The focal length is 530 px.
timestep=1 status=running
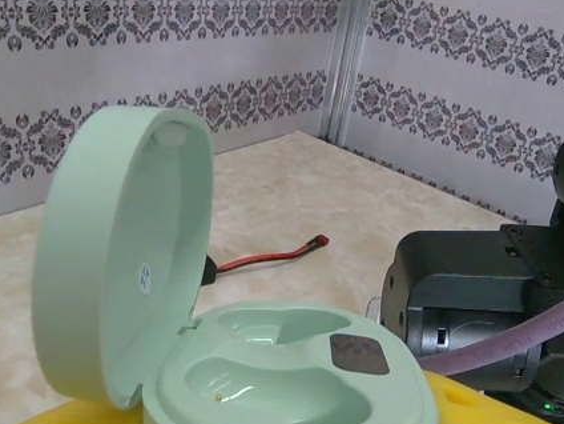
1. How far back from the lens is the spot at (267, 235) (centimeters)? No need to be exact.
approx. 59 cm
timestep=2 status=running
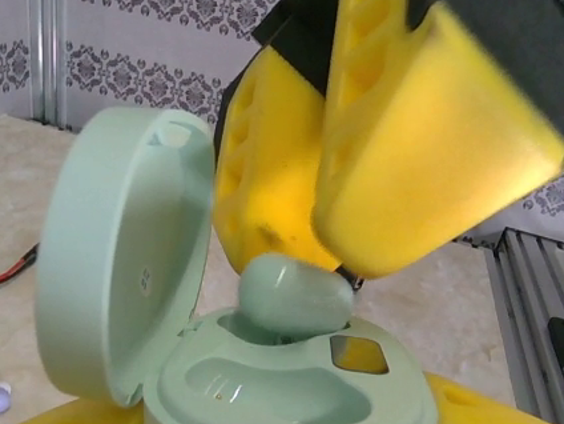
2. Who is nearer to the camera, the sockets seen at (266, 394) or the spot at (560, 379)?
the sockets seen at (266, 394)
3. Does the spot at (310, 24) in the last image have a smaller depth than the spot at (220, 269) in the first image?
yes
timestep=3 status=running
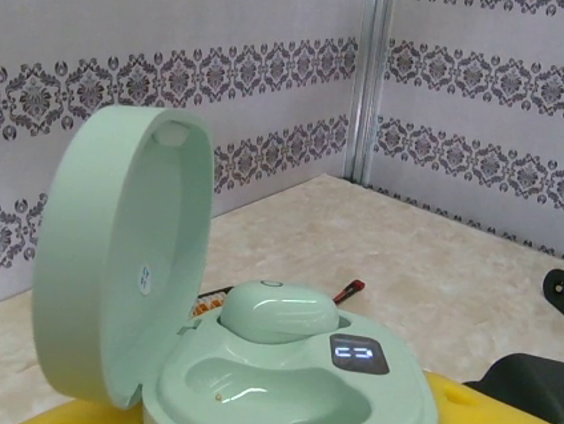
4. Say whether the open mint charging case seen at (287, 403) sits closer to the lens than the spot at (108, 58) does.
yes
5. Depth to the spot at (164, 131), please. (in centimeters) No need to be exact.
approx. 8 cm
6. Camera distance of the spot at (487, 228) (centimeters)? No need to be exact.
approx. 87 cm
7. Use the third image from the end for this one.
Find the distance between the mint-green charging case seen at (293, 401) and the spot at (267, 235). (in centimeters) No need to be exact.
approx. 52 cm
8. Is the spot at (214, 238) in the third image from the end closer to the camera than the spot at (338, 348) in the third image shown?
no
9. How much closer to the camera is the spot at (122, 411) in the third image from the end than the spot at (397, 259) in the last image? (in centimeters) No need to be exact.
62 cm
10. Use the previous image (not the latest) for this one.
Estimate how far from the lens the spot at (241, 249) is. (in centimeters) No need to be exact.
approx. 11 cm
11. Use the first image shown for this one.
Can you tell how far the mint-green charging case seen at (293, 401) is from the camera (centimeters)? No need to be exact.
approx. 7 cm
